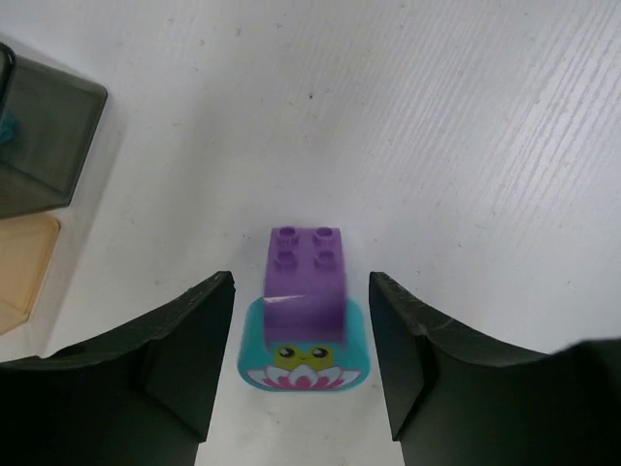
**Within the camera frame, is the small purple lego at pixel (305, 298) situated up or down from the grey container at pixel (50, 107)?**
down

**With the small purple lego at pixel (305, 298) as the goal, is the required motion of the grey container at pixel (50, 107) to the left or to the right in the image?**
right

